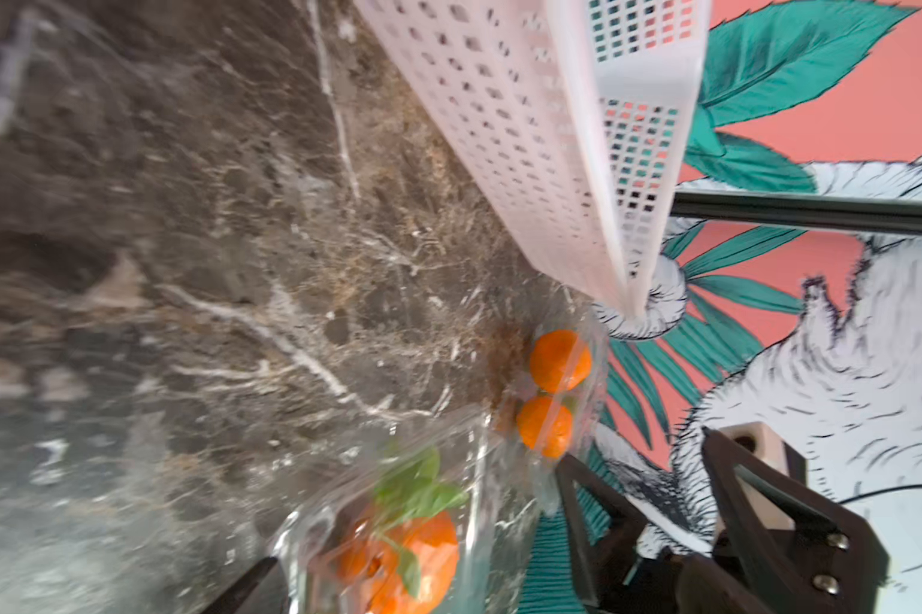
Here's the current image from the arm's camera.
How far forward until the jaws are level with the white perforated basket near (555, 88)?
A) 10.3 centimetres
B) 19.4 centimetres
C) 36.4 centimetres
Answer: A)
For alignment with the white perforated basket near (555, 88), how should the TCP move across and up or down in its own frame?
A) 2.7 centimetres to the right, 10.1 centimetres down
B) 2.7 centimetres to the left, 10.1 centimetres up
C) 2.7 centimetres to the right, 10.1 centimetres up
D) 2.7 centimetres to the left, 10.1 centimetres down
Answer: C)
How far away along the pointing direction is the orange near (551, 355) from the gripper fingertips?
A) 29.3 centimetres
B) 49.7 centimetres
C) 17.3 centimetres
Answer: A)
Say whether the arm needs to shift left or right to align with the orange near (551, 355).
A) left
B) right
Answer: B)
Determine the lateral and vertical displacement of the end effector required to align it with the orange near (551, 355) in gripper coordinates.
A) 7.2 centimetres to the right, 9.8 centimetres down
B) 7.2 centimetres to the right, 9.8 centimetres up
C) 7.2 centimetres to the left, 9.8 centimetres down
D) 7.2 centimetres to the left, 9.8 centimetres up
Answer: A)
